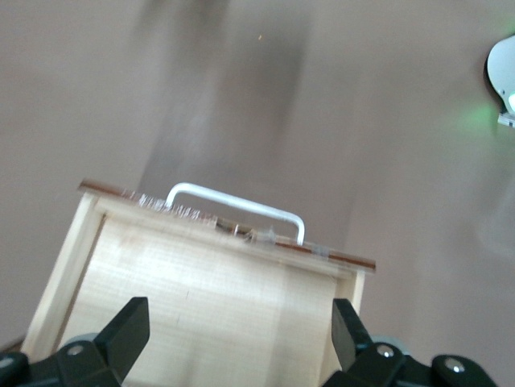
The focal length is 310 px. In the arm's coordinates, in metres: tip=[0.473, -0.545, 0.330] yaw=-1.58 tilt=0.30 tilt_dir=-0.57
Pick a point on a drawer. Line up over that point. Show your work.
Drawer: pixel (201, 282)
Spot straight below the gripper: (223, 278)
Error right in the image ≈ -0.026 m
Error up in the image ≈ -0.003 m
Image right, in the arm's axes = (cos(yaw), sin(yaw)) = (cos(-1.58), sin(-1.58)) = (-0.009, -1.000)
Image up, in the arm's axes = (-sin(yaw), cos(yaw)) = (1.000, -0.009)
Move = error right × image right + error up × image up = -0.026 × (-0.009, -1.000) + (-0.003) × (1.000, -0.009) = (-0.003, 0.026) m
Target = tip + move = (0.473, -0.545) + (-0.003, 0.026) = (0.470, -0.519) m
Length of the move = √((-0.003)² + 0.026²) = 0.026 m
Lined up already (within 0.02 m)? 0.026 ≥ 0.02, so no
